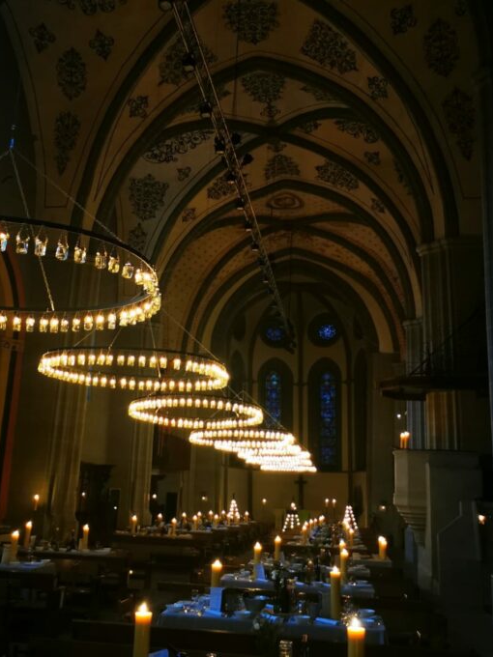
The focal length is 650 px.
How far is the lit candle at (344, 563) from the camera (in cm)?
755.9
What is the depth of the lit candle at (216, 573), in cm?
586.7
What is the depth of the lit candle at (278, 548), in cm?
921.1
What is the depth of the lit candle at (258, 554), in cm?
784.0
